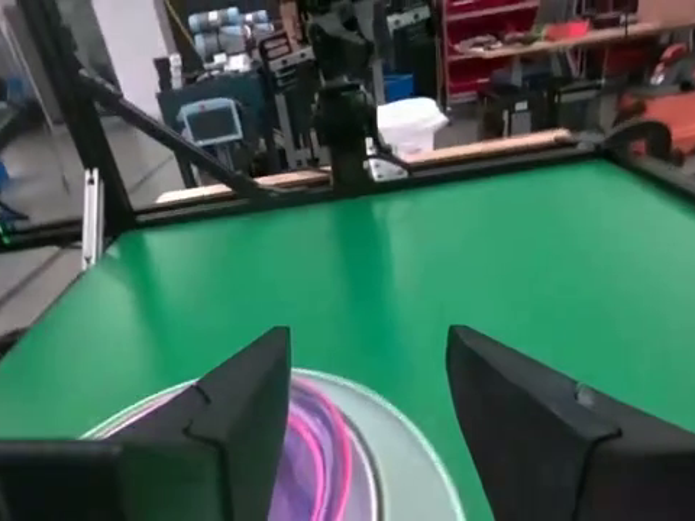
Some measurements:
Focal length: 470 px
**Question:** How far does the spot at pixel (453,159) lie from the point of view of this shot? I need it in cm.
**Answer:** I'd estimate 72.8 cm.

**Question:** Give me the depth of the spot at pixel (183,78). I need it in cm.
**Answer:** Estimated at 260.5 cm.

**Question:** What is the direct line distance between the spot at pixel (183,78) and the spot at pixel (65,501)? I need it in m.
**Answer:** Around 2.920 m, point to point.

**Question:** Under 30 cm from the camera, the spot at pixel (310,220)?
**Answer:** no

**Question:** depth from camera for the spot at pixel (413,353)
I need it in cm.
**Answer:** 36.7 cm from the camera.

